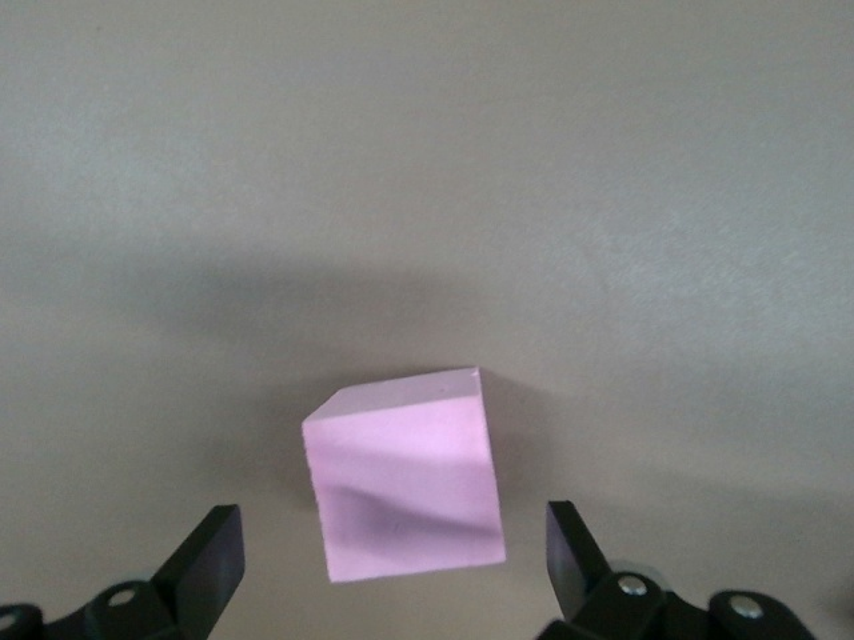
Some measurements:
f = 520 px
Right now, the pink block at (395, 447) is 2 cm from the gripper tips.
